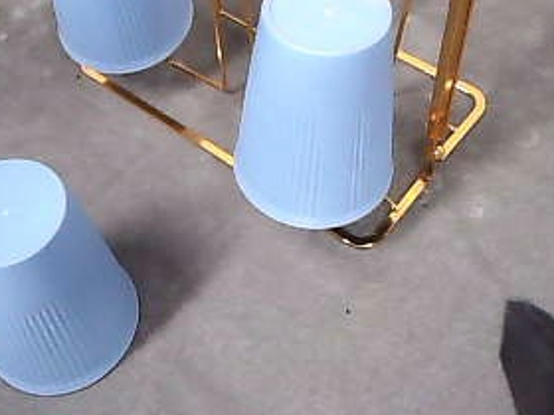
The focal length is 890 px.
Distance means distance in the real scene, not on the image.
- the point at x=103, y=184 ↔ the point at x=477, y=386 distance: 23 centimeters
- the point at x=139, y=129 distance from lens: 54 centimeters
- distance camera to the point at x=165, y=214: 50 centimeters
